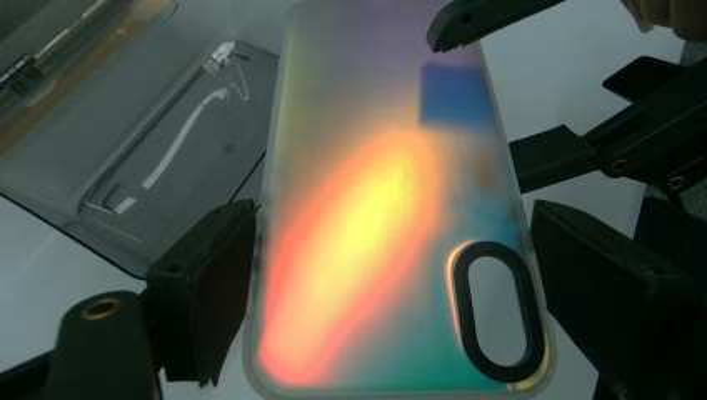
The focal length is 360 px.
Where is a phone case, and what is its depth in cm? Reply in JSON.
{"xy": [391, 195], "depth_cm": 9.0}
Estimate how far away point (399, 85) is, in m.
0.111
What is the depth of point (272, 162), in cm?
9.7
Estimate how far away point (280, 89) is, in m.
0.115
